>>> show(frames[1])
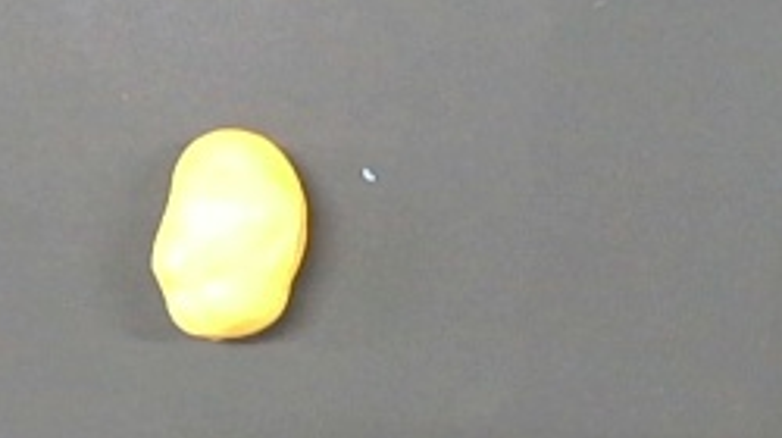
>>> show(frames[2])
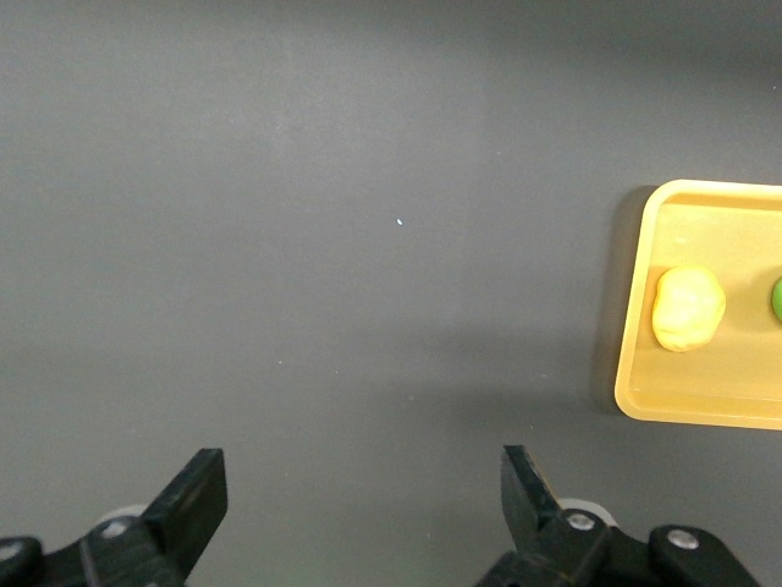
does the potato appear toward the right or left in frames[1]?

left

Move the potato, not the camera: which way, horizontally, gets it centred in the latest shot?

left

